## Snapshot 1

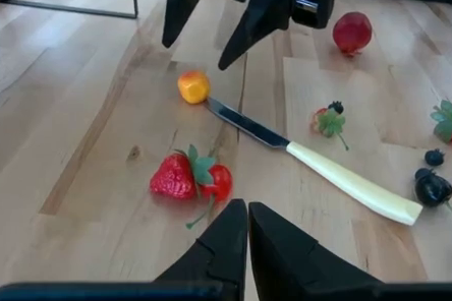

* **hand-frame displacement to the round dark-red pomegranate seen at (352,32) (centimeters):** right by 15.5, then up by 6.2, then forward by 33.6
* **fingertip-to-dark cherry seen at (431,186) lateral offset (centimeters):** right by 14.9
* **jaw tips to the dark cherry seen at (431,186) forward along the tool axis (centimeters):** 12.7
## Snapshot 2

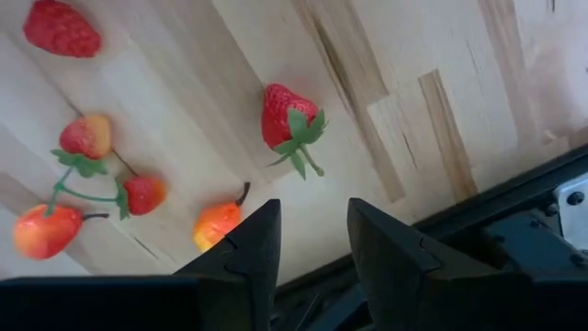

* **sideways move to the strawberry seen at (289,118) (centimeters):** left by 1.1
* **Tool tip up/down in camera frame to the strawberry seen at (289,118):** up
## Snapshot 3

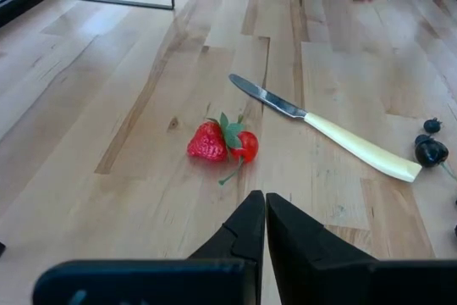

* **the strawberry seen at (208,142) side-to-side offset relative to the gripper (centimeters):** left by 3.6
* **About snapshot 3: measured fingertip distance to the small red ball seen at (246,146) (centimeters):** 11.9
